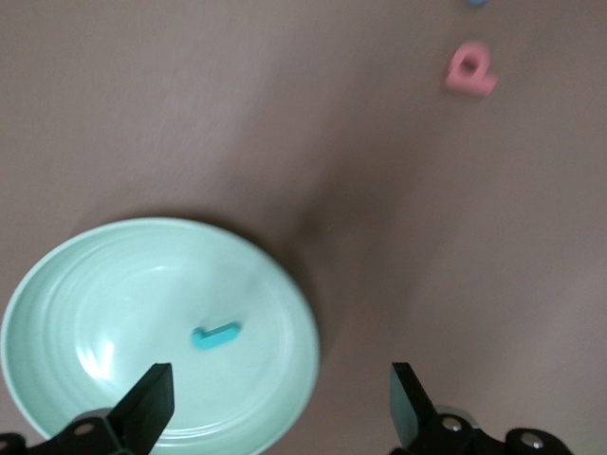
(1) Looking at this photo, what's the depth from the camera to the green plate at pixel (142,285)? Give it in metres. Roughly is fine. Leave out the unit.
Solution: 0.24
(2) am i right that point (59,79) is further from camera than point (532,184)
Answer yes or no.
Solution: no
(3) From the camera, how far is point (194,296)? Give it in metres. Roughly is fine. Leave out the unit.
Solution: 0.25
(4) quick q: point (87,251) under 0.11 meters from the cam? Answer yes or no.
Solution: no
